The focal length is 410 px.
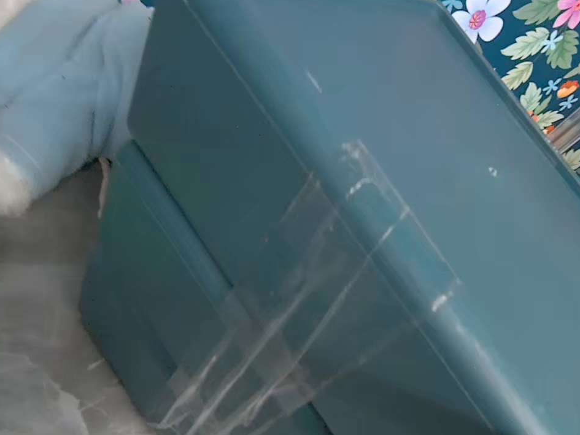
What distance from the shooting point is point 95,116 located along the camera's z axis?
29.5 cm

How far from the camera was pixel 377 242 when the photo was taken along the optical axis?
0.352 feet

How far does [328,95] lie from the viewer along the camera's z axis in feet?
0.417

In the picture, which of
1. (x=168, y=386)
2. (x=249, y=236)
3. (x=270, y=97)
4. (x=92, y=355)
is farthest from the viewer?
(x=92, y=355)

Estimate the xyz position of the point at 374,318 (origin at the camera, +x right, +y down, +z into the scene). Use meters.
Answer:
(0.024, 0.027, 0.113)

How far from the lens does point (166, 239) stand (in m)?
0.174

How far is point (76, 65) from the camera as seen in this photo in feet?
0.954

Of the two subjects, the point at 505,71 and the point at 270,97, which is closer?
the point at 270,97

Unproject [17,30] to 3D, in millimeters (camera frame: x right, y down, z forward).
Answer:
(-157, -102, 285)

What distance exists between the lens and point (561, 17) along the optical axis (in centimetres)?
54.5

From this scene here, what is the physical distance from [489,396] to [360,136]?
0.252 ft

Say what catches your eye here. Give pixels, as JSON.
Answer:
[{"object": "clear tape", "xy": [297, 301]}]

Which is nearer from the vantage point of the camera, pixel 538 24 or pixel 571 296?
pixel 571 296

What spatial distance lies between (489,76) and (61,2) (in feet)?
0.872

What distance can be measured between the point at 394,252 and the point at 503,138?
0.402ft

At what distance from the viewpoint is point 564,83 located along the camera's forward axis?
0.644m

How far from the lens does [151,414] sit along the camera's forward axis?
24.7cm

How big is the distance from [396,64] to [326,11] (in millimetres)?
33
